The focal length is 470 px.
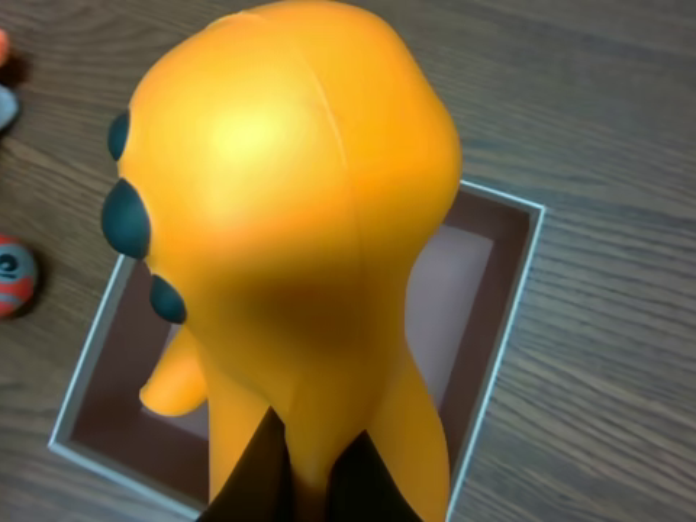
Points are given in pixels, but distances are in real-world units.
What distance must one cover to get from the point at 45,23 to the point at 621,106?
0.435 m

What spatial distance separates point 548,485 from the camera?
29.3 cm

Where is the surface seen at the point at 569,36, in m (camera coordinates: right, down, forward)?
(0.149, -0.153, 0.331)

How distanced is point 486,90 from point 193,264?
30.6 cm

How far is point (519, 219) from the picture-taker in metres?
0.248

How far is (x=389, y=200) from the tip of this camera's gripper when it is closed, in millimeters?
51

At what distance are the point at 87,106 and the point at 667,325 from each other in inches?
16.86

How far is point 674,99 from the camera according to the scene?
1.052 ft

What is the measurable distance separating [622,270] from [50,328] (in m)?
0.391

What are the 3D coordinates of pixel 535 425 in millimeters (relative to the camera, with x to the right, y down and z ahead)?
(114, 101, 298)

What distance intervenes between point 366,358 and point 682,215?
313 mm

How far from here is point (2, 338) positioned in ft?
1.067

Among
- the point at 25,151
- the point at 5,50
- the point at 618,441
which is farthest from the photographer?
the point at 25,151

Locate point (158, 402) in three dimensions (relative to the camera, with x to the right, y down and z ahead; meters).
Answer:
(-0.051, 0.038, 0.124)

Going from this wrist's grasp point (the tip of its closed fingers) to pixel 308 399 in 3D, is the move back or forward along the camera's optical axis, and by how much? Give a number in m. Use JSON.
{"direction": "back", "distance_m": 0.020}

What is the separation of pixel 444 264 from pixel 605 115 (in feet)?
0.476

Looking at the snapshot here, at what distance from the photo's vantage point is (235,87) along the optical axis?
0.069m

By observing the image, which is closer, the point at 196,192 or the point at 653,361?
the point at 196,192

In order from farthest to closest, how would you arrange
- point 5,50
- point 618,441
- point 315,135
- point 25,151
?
point 25,151
point 5,50
point 618,441
point 315,135

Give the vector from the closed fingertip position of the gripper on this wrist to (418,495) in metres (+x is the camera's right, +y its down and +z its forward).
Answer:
(0.023, 0.015, 0.007)

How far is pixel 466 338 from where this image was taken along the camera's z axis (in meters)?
0.305

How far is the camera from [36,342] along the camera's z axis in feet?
1.061

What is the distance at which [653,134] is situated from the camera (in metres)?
0.318

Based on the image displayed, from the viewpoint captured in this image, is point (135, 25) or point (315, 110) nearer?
point (315, 110)

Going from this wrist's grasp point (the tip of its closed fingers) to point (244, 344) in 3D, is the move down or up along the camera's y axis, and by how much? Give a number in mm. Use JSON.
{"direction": "up", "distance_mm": 21}

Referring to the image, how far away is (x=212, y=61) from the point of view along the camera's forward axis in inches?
2.81

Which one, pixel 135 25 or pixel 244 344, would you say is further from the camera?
pixel 135 25
